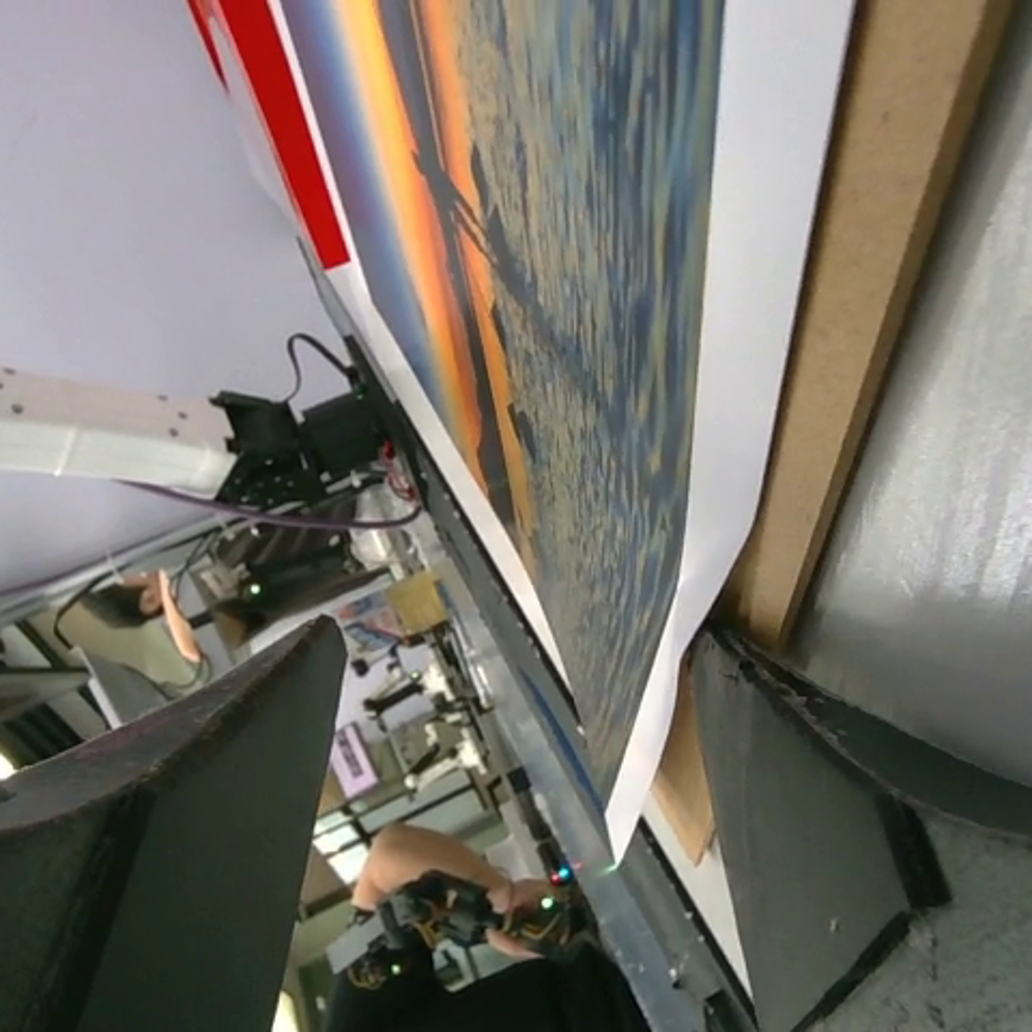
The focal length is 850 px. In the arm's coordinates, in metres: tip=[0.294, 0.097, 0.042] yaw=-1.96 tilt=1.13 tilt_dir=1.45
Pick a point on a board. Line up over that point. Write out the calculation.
Board: pixel (884, 323)
Going straight down, the gripper lands at: (665, 569)
Offset right in the image ≈ 0.013 m
Offset up in the image ≈ 0.084 m
Image right, in the arm's axes = (cos(yaw), sin(yaw)) = (cos(-1.96), sin(-1.96)) = (-0.379, -0.925)
Image up, in the arm's axes = (-sin(yaw), cos(yaw)) = (0.925, -0.379)
Move = offset right × image right + offset up × image up = 0.013 × (-0.379, -0.925) + 0.084 × (0.925, -0.379) = (0.073, -0.044) m
Target = tip + move = (0.294, 0.097) + (0.073, -0.044) = (0.367, 0.053) m
Distance to move = √(0.073² + (-0.044)²) = 0.085 m
Already lined up (within 0.02 m)? 0.085 ≥ 0.02, so no
